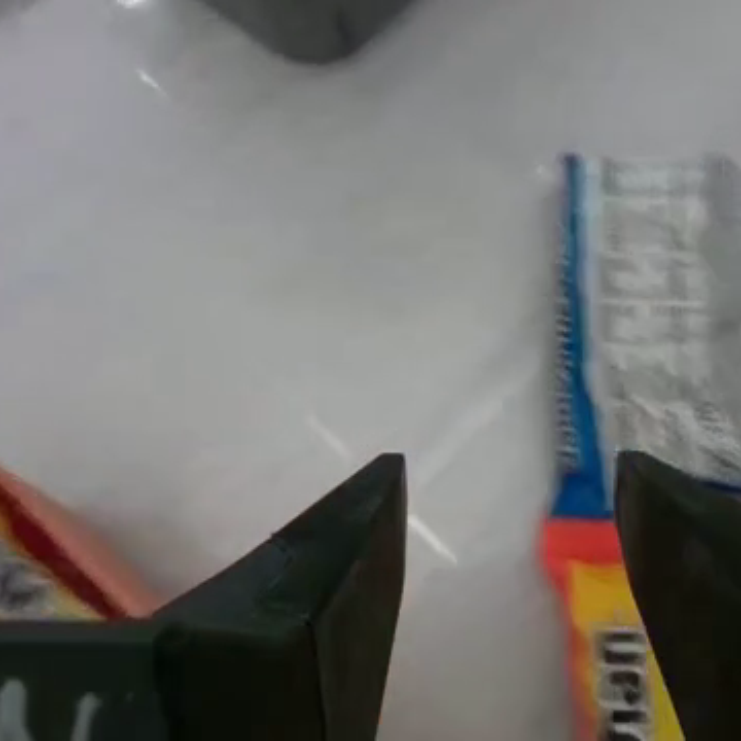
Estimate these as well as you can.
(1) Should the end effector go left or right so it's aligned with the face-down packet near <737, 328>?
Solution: Should be right.
